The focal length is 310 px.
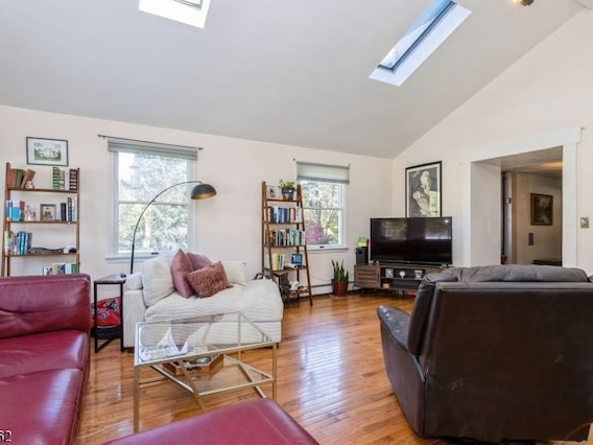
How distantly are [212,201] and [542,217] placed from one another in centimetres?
597

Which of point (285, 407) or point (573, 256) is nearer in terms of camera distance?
point (285, 407)

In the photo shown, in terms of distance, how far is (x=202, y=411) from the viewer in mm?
1802

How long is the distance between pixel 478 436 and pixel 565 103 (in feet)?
12.4

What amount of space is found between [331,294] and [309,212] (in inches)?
52.9

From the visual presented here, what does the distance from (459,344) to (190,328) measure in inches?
66.6

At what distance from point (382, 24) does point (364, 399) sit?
10.6 ft

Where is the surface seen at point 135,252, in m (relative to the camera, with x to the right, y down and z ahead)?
(-1.92, 0.35, 3.67)

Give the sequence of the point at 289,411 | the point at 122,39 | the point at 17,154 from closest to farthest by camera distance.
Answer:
the point at 289,411
the point at 122,39
the point at 17,154

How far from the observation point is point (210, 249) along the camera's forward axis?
4.07 m

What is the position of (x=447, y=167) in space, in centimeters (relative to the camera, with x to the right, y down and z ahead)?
(227, -83, 477)

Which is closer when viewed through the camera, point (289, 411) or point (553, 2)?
point (289, 411)

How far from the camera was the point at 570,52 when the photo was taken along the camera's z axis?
3.51m

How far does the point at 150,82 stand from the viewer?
10.2 feet

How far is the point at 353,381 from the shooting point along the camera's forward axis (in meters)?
2.21

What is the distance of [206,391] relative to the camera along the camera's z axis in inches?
74.5

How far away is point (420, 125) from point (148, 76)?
379 cm

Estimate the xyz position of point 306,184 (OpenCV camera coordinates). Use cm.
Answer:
(15, -60, 491)

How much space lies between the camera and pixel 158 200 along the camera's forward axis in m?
3.83

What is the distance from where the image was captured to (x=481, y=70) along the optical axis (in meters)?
4.00

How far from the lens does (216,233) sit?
162 inches

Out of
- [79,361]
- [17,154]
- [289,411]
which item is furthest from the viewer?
[17,154]

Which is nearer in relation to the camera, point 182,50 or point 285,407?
point 285,407
